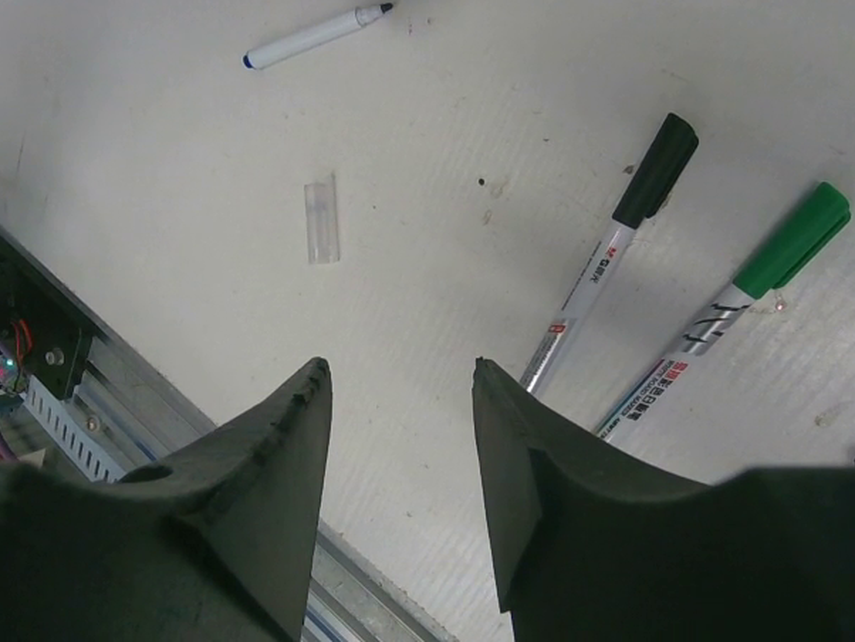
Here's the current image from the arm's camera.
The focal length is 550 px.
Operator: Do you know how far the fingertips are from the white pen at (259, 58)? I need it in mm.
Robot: 210 mm
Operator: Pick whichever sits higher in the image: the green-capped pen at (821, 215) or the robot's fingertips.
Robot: the green-capped pen at (821, 215)
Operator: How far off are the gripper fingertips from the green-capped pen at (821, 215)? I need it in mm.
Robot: 147 mm
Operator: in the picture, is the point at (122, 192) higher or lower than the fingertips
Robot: higher
